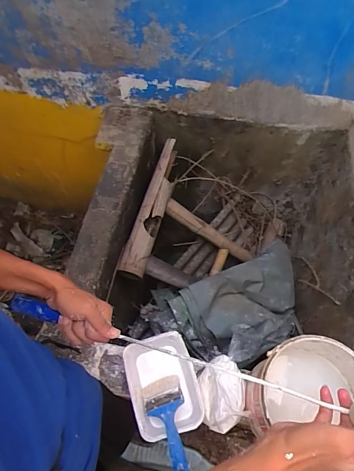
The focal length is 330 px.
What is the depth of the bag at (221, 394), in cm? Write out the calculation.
Opposite edges: (217, 356), (227, 432)
True size ≈ 14.4 cm
Apparent size = √((227 − 217)² + (432 − 356)²) = 77 px
Distance = focal length × true size / apparent size = 330 × 14.4 / 77 = 61.7 cm
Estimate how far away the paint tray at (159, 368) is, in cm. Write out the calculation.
Opposite edges: (153, 336), (179, 433)
True size ≈ 19.6 cm
Apparent size = √((179 − 153)² + (433 − 336)²) = 100 px
Distance = focal length × true size / apparent size = 330 × 19.6 / 100 = 64.7 cm
